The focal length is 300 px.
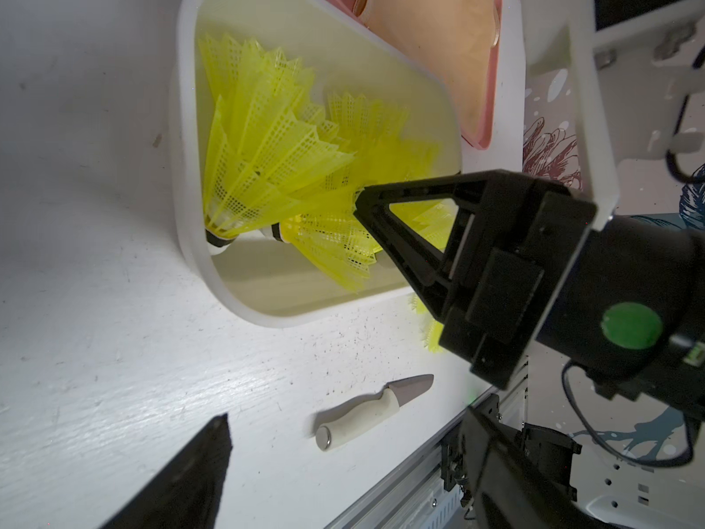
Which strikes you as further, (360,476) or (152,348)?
(360,476)

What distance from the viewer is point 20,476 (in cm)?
13.1

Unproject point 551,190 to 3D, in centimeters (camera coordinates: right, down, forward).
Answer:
(6.5, -2.3, 9.8)

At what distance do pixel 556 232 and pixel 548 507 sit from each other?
7.0cm

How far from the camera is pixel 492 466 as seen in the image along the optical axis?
3.20 inches

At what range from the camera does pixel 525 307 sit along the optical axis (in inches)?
3.91

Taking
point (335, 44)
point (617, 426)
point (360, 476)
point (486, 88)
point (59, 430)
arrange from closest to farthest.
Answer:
point (59, 430) < point (335, 44) < point (360, 476) < point (486, 88) < point (617, 426)

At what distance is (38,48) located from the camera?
12.6cm

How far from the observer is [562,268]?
9.5 cm

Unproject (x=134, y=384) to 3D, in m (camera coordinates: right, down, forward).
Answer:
(-0.117, 0.060, 0.159)

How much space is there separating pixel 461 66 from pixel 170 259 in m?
0.407

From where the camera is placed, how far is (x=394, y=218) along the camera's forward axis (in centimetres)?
15.7

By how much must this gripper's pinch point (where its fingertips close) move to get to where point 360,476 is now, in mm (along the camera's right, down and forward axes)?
(8, 148, 200)

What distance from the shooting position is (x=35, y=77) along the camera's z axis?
0.126m

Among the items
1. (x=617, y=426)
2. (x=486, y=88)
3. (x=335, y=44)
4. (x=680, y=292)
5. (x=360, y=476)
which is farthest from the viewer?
(x=617, y=426)

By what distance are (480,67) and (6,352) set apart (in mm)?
520

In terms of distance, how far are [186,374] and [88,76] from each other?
0.153 meters

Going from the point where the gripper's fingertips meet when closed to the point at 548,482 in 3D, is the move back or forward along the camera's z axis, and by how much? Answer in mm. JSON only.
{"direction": "back", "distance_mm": 28}

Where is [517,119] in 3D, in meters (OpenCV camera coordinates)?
(0.332, -0.275, 0.594)

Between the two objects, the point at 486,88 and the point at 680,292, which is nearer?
the point at 680,292

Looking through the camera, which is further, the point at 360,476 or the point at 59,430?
the point at 360,476

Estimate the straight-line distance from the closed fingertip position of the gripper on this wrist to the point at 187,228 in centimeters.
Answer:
9.3

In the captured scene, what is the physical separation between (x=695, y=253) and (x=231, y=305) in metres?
0.170

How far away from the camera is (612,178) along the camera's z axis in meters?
0.088

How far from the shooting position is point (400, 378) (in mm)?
338

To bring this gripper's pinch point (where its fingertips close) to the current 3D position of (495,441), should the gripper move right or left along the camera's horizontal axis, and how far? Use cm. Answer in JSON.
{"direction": "right", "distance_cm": 3.9}

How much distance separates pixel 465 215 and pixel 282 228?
107mm
